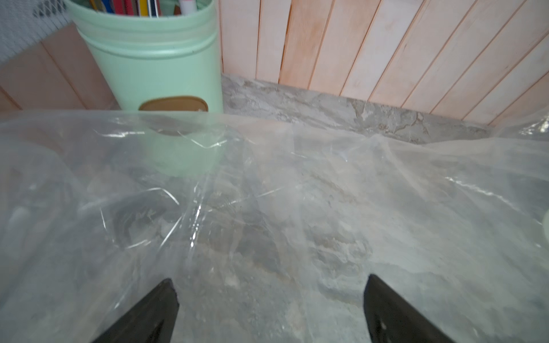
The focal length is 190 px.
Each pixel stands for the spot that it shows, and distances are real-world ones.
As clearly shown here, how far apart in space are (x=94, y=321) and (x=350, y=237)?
0.24m

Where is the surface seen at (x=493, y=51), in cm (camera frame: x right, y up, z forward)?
(38.5, 19.9, 33.0)

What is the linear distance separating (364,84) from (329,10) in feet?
0.47

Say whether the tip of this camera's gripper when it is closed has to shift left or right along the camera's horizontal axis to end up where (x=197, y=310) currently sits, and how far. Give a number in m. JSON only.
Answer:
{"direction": "left", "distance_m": 0.062}

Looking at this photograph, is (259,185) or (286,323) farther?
(259,185)

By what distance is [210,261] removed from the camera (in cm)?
18.7

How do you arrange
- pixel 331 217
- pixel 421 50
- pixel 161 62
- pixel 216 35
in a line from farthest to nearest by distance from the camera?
pixel 421 50 → pixel 331 217 → pixel 216 35 → pixel 161 62

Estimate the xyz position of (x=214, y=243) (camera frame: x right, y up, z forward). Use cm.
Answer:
(-5.6, -6.5, 19.6)

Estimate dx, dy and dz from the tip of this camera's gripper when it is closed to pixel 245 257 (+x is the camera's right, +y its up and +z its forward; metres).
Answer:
(-0.025, -0.026, 0.098)

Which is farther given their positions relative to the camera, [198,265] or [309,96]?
[309,96]

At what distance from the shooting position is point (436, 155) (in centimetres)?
31.7

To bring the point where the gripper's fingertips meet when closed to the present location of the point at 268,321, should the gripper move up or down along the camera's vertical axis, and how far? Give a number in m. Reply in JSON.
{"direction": "down", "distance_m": 0.068}

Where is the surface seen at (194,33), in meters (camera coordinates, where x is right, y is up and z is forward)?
(-0.056, 0.100, 0.144)

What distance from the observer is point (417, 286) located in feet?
0.66

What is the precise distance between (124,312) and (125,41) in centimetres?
19.3

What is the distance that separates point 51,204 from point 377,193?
37.4cm

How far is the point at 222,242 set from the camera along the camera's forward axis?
7.79 inches

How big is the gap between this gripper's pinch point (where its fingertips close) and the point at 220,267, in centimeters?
10.7

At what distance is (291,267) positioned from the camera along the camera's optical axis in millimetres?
193

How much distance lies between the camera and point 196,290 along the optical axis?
0.566 feet

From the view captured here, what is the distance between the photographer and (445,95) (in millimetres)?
389

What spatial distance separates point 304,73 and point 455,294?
0.38 metres

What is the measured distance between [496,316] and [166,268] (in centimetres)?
33.1

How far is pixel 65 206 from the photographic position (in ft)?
0.65

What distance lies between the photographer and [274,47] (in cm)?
35.6

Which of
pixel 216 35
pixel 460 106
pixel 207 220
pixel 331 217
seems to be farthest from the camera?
pixel 460 106

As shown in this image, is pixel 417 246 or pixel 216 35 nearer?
pixel 216 35
